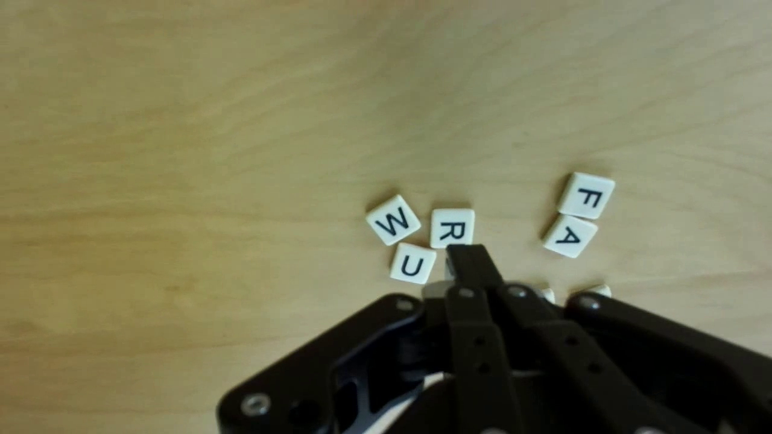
Could you tell me the width of the white tile seen at (x=392, y=220)? No need to be exact.
=> Probably around 2 centimeters.
